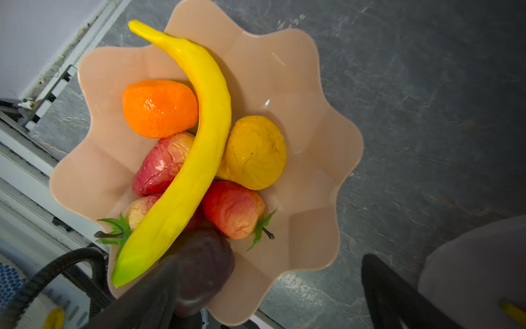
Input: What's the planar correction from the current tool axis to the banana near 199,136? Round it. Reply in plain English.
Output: Move 5 cm left and 4 cm up.
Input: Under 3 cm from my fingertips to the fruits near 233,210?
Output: no
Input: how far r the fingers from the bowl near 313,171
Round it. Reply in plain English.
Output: 12 cm away.
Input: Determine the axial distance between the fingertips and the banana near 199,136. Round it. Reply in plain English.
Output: The banana near 199,136 is 8 cm ahead.
